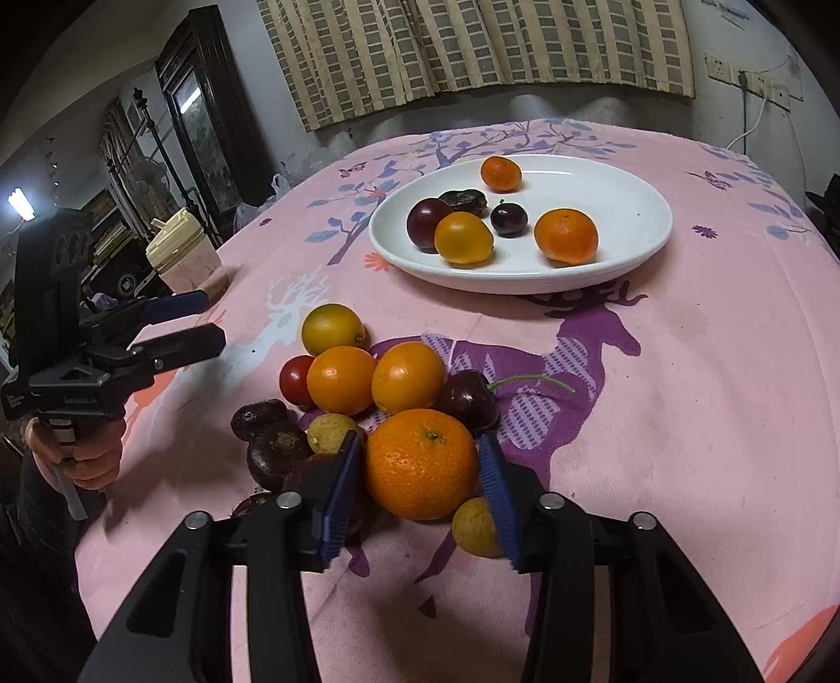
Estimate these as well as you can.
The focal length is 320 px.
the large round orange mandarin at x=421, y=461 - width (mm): 40
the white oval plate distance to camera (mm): 221
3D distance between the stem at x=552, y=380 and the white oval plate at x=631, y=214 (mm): 196
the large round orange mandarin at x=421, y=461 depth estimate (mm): 106
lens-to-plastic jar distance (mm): 287
